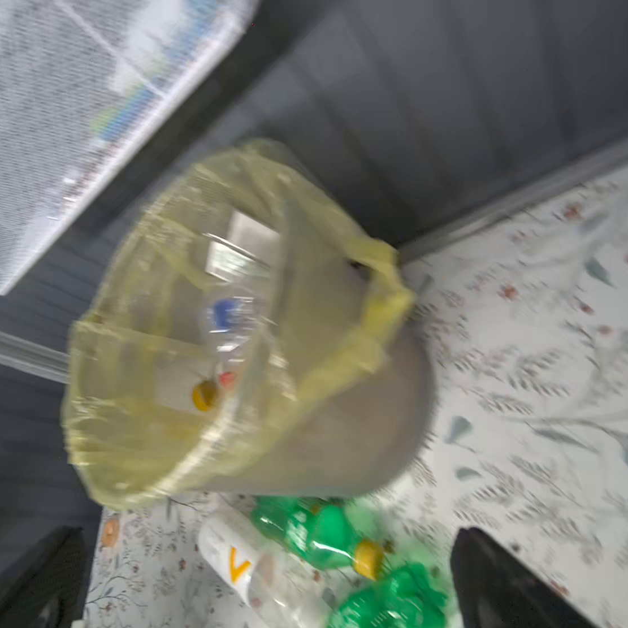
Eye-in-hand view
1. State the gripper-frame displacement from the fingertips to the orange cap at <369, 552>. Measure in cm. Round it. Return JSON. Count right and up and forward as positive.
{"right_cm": 10, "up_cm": -25, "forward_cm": 17}
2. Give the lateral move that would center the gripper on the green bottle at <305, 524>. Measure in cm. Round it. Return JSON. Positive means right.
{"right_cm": 4}
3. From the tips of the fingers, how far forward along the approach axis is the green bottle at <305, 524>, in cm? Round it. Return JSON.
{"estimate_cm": 21}
